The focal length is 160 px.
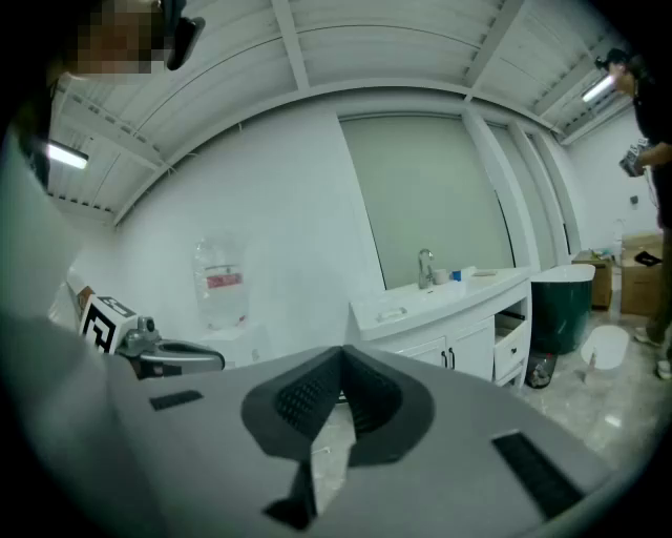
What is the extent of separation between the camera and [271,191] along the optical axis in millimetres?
1135

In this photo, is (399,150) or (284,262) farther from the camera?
(399,150)

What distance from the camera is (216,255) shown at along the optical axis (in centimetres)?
67.3

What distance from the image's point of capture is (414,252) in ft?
3.940

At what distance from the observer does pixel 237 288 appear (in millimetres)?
738

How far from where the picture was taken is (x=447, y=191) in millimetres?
1210

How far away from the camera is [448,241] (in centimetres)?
119.1

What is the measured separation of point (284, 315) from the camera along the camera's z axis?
1090 millimetres

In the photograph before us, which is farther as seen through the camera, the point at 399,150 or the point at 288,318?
the point at 399,150

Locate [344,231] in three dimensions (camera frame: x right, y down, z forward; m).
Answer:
(0.041, -0.247, 1.086)

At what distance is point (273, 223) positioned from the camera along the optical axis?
44.22 inches

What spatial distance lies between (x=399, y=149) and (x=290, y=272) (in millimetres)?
1482

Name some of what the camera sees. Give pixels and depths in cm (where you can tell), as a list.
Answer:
- soap (391, 311): 65.9 cm
- faucet (424, 266)

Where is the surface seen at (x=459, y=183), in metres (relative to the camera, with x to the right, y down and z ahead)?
(1.159, -0.808, 1.207)

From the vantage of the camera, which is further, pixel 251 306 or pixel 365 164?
pixel 365 164

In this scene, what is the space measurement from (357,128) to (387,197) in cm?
82.9

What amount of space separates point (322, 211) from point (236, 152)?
1.133 m

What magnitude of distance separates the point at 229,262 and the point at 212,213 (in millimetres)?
863
